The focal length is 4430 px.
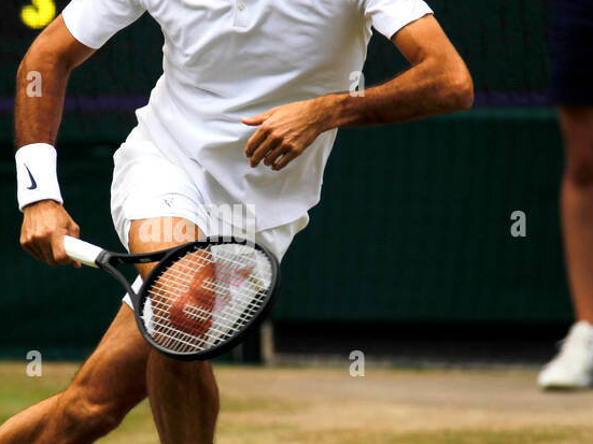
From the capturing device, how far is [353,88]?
9.85 m

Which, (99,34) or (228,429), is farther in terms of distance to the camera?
(228,429)

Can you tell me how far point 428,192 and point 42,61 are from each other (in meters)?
7.90

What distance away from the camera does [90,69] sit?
1732cm

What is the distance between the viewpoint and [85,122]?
17.3 m

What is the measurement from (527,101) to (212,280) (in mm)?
8104

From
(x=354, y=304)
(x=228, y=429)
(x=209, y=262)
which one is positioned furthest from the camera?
(x=354, y=304)

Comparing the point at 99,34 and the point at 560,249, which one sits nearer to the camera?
the point at 99,34

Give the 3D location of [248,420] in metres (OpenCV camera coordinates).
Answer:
(-0.16, 0.67, 14.99)

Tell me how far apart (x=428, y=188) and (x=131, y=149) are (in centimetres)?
752

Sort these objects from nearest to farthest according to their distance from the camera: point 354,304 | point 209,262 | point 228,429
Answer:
point 209,262 < point 228,429 < point 354,304

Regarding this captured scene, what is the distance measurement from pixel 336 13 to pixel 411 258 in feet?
26.2

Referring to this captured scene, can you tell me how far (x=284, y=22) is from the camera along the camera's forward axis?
9.30 metres

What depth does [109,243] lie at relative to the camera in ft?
57.6

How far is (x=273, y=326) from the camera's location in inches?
701

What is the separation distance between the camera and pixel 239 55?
941 cm

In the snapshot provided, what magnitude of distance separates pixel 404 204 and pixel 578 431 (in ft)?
10.5

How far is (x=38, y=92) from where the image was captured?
932 cm

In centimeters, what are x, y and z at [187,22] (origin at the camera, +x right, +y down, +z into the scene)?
(-23, -42, 938)

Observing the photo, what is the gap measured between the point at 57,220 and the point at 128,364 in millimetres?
355

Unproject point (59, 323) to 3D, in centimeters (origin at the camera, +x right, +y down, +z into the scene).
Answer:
(-95, 40, 1768)

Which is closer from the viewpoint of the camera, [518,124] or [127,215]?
[127,215]

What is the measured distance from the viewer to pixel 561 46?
15306 mm
